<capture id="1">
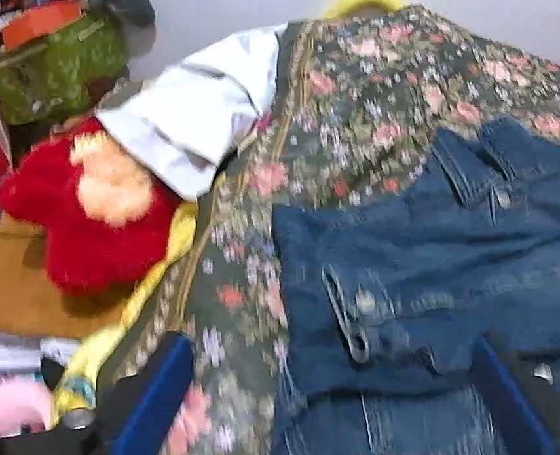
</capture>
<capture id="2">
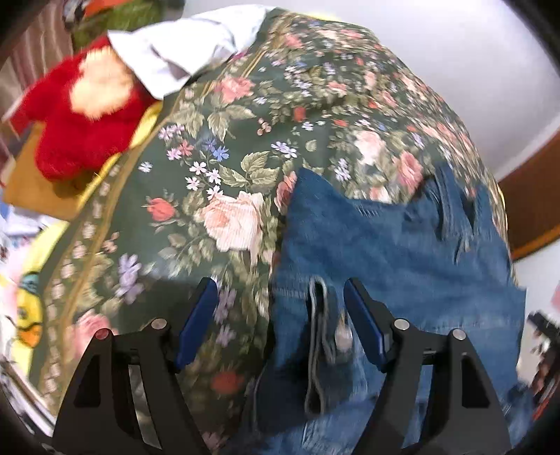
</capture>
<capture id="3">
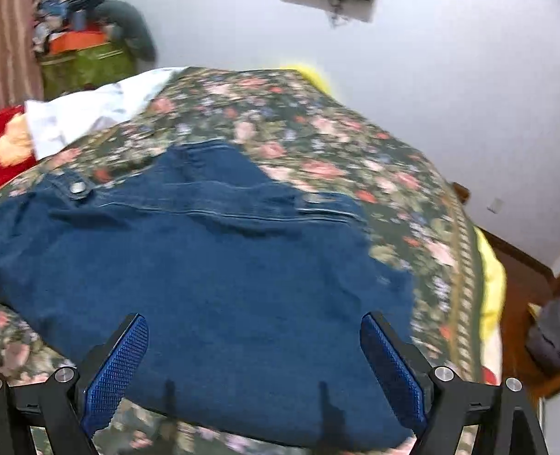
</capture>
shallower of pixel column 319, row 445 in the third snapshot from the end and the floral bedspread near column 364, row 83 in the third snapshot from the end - pixel column 319, row 445 in the third snapshot from the end
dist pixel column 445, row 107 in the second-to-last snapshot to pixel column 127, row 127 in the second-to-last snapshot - 30in
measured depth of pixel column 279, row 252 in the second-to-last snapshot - 7in
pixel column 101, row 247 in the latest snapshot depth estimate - 10in
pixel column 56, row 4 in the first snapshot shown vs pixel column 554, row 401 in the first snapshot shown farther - pixel column 56, row 4 in the first snapshot shown
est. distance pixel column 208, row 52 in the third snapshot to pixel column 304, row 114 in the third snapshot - 43in
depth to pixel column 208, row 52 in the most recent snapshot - 51in
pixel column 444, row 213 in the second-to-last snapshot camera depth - 8in
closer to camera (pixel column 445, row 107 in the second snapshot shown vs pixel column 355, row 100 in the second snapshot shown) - pixel column 355, row 100 in the second snapshot shown
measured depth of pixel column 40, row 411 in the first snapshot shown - 15in
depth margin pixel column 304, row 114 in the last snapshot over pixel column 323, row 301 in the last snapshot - 14in
